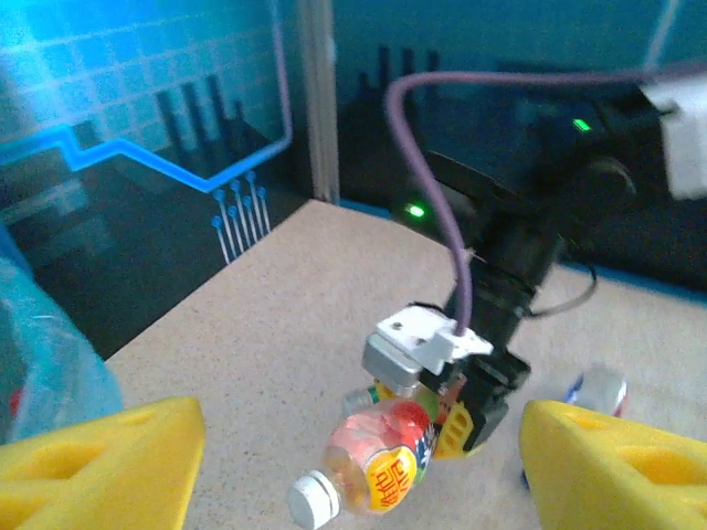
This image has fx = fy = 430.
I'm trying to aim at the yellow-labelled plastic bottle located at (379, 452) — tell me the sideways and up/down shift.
1.4 centimetres right, then 16.7 centimetres down
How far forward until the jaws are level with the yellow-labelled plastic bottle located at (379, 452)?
12.9 centimetres
